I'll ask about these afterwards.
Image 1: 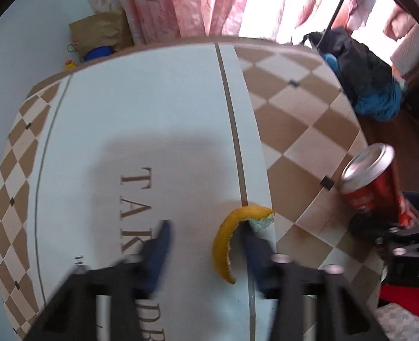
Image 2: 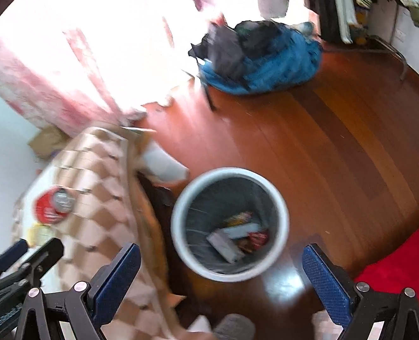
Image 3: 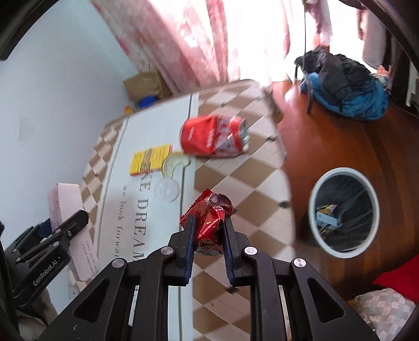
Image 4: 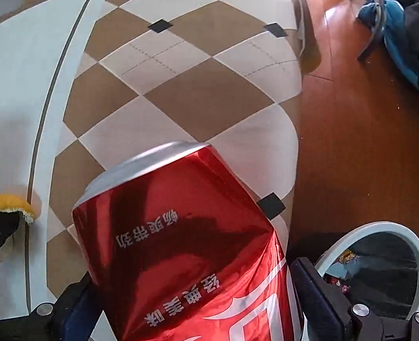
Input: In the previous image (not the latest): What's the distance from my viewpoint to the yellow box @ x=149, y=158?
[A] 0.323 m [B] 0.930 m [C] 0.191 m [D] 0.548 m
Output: A
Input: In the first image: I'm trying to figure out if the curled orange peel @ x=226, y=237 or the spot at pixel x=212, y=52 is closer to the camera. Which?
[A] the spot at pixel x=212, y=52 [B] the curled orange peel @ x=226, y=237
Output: B
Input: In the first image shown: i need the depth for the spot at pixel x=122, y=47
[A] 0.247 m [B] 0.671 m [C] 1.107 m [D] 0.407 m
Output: B
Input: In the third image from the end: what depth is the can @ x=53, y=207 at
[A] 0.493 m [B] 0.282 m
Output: B
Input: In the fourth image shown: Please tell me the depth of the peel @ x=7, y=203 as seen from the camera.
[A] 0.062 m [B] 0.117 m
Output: B
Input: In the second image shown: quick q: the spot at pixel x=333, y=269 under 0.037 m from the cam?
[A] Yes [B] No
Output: B
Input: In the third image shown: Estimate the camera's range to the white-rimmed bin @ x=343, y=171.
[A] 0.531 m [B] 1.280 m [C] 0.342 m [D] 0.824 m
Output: C
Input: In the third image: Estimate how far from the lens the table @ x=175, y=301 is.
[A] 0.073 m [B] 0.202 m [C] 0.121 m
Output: B
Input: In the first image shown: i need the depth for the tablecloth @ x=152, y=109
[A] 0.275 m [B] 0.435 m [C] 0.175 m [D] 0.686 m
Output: C
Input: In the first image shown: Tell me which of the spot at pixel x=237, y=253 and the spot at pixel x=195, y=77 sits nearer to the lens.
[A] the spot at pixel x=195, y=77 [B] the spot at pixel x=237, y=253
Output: B
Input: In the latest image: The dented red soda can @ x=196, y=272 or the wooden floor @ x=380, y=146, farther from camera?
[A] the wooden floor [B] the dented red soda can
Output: A
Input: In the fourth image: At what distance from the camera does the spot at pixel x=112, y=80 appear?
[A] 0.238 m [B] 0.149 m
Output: B
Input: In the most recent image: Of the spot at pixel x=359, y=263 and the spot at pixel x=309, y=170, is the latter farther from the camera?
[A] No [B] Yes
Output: B
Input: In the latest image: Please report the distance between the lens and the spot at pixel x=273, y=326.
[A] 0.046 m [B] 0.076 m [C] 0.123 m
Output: B
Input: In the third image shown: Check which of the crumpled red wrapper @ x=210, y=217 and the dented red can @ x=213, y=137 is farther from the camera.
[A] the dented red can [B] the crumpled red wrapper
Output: A
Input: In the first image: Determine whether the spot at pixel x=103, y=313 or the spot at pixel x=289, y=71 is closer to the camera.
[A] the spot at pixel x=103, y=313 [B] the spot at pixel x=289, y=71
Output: A
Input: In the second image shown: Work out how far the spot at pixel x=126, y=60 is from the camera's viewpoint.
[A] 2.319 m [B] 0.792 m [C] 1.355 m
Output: B
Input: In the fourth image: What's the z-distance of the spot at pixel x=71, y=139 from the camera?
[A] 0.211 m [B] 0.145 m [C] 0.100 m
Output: B
